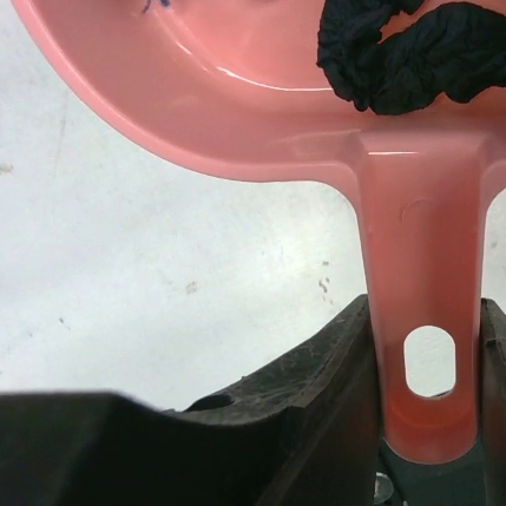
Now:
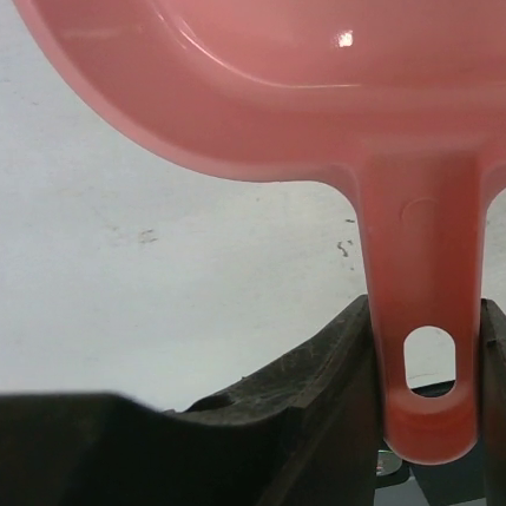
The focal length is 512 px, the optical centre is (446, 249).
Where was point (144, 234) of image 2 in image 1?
[189, 286]
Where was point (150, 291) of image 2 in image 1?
[191, 333]
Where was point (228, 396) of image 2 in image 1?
on the gripper
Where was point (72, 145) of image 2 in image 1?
[148, 227]
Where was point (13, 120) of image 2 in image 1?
[116, 214]
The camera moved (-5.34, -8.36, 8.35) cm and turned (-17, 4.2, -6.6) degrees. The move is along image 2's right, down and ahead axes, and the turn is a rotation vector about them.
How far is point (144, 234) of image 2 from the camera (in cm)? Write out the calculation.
Same point in image 1: (189, 286)
Lens distortion: small
With the camera's turn undone = (189, 286) rotated by (17, -4.2, 6.6) degrees = (137, 96)
Shift in y = 96 − 234 = -138 px
Pixels from centre = 96 − 249 = -153 px
Depth = (focal length × move down − pixels from centre × move ahead) / shift = (512 × (-8.36) − (-153) × 8.35) / (-138) = (-4280.32 − (-1277.55)) / (-138) = -3002.77 / (-138) = 21.8 cm
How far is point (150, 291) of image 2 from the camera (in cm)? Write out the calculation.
Same point in image 1: (191, 333)
Lens distortion: small
With the camera's turn undone = (191, 333) rotated by (17, -4.2, 6.6) degrees = (142, 147)
Shift in y = 147 − 291 = -144 px
Pixels from centre = 147 − 249 = -102 px
Depth = (focal length × move down − pixels from centre × move ahead) / shift = (512 × (-8.36) − (-102) × 8.35) / (-144) = (-4280.32 − (-851.7)) / (-144) = -3428.62 / (-144) = 23.8 cm
